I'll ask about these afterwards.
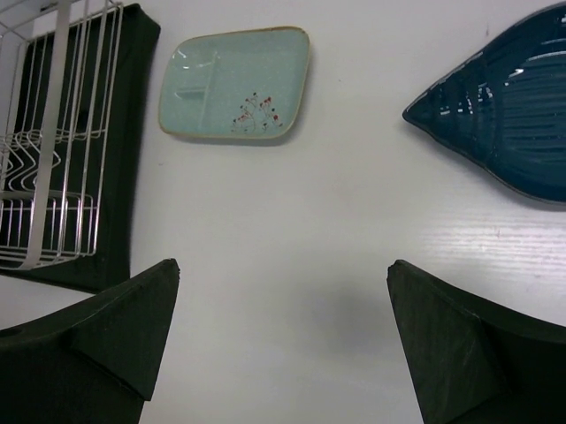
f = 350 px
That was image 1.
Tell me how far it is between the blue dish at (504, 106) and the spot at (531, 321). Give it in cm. 26.9 cm
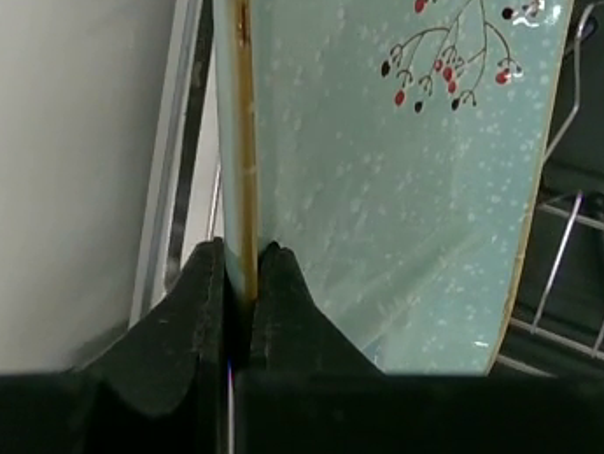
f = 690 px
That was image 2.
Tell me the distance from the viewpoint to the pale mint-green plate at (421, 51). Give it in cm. 17.4 cm
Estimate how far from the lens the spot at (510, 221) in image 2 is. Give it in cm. 22.0 cm
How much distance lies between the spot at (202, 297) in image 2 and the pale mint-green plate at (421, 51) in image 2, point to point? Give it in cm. 9.8 cm
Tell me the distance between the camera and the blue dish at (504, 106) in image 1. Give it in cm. 28.9 cm
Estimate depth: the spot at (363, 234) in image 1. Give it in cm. 35.2 cm
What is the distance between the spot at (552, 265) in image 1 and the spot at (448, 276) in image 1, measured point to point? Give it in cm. 7.8 cm
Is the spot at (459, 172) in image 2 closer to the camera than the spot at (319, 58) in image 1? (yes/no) yes
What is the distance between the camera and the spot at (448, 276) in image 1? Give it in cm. 31.2 cm
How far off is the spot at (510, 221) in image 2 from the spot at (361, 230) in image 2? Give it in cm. 6.5 cm
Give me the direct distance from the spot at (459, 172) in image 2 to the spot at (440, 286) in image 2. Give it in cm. 3.6 cm
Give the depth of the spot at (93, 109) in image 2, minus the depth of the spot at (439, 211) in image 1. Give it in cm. 20.5 cm
